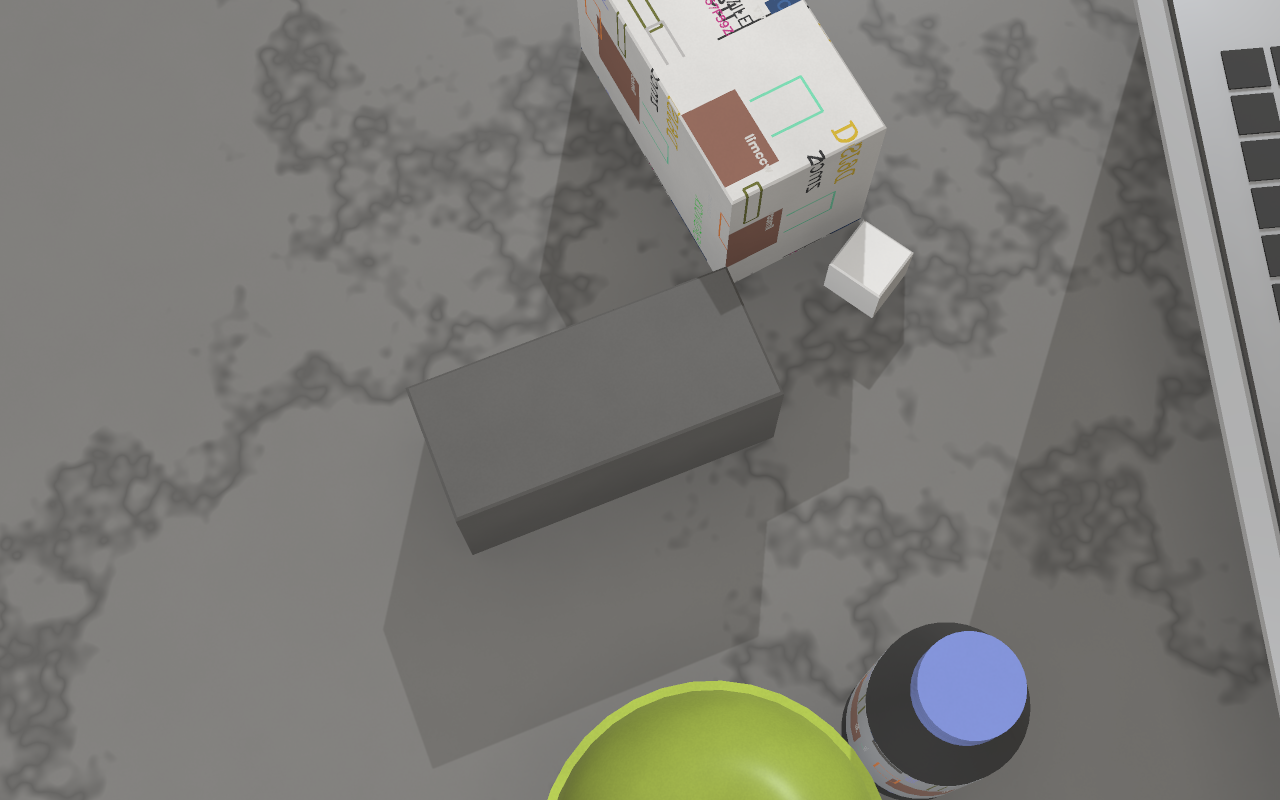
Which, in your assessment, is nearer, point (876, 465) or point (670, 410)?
point (670, 410)

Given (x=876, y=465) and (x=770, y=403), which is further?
(x=876, y=465)

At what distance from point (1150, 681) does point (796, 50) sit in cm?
24.7

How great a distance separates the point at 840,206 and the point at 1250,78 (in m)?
0.168

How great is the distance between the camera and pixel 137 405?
59.5 cm

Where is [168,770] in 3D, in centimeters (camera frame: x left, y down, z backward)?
(16.0, 12.6, -55.6)

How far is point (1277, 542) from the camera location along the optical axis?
1.239 ft

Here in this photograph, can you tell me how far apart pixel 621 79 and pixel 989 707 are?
0.271 meters

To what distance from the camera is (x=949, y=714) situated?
17.58 inches

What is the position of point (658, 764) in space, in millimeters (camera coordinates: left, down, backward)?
(-6, 122, -548)

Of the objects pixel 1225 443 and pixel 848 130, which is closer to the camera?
pixel 1225 443

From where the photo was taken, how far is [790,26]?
1.816 feet

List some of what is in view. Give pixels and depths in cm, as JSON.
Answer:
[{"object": "bottle", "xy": [938, 711], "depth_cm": 44.7}]

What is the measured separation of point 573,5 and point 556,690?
26.7 cm

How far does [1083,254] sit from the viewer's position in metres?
0.609

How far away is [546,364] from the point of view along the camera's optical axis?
1.780ft

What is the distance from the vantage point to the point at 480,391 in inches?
21.25

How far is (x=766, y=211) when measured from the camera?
55.6 centimetres
